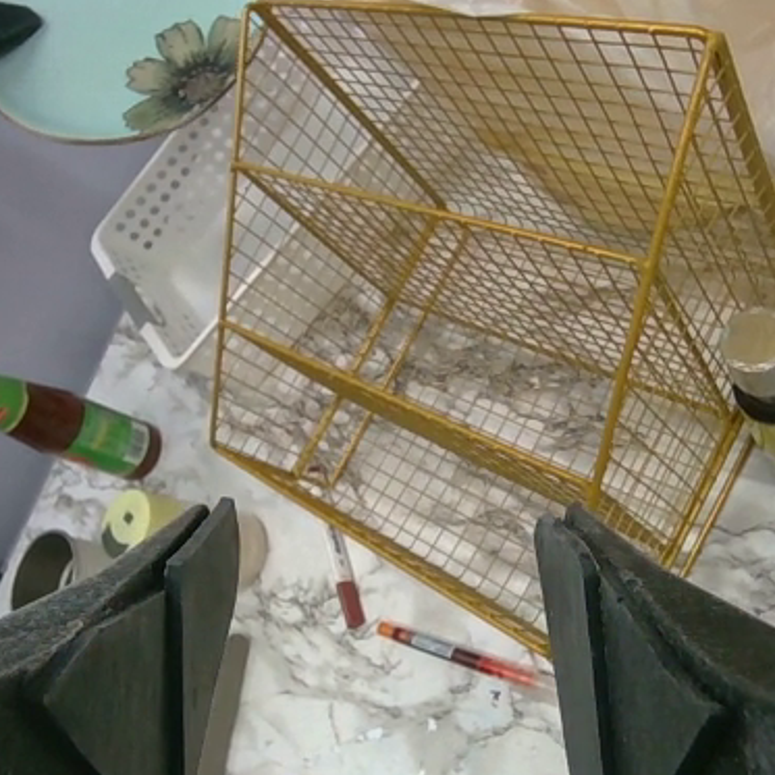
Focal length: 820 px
<question>Operator question: is the pen near column 480, row 661 on the right of the gripper?
A: Yes B: No</question>
<answer>A</answer>
<question>The pen near column 480, row 661: still ahead of the fingertips after they advance 300 millimeters in the direction they face?
A: Yes B: No</question>
<answer>B</answer>
